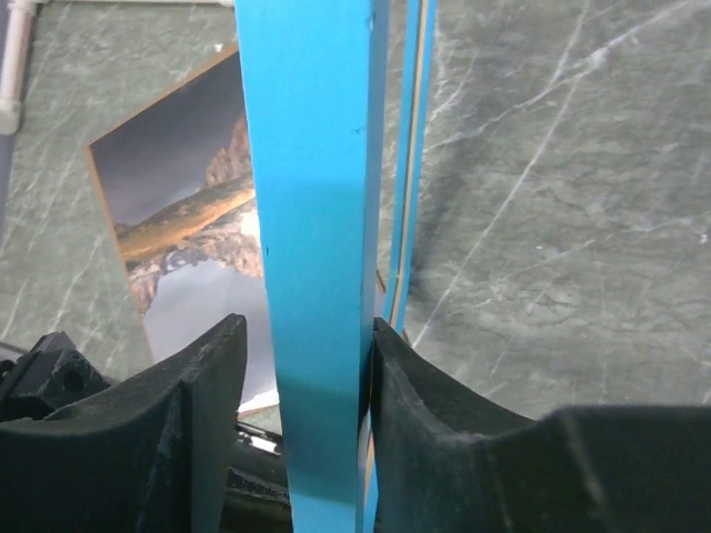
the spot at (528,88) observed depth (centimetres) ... 47.2
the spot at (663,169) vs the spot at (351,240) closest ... spot at (351,240)
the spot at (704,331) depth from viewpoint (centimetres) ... 43.0
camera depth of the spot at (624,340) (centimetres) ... 44.6
